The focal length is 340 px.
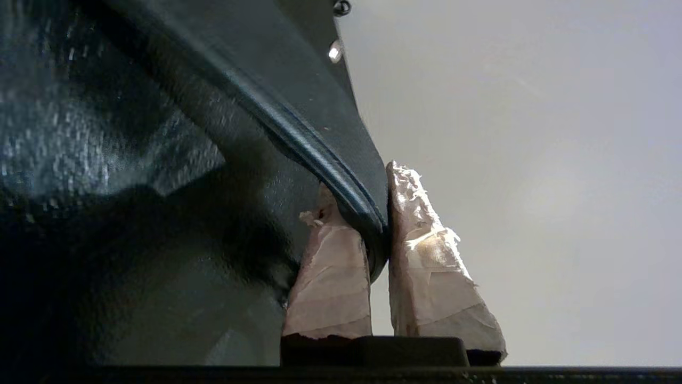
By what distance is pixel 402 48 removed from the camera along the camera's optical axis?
0.338 m

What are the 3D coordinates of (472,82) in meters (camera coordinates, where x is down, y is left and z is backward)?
(-0.110, -0.127, -0.331)

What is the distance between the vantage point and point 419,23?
0.328 meters

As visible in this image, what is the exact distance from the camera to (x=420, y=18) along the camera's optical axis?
0.327m

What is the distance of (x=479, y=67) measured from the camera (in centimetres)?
32.2

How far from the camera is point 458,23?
31.6 centimetres

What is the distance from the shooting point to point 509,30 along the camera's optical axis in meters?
0.300

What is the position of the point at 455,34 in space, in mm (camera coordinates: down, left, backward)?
(-151, -107, -318)

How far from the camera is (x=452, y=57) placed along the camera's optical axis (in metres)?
0.326

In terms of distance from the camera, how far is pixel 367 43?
0.348 meters

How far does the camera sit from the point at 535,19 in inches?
11.45
